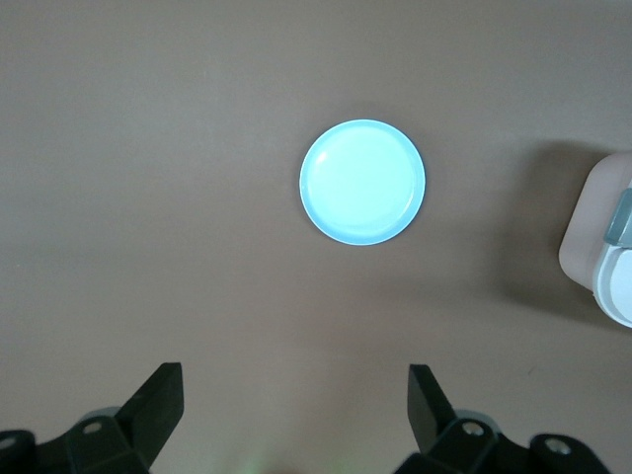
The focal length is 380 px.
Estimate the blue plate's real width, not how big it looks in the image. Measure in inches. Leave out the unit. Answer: 7.3
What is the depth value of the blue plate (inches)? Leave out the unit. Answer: 22.8
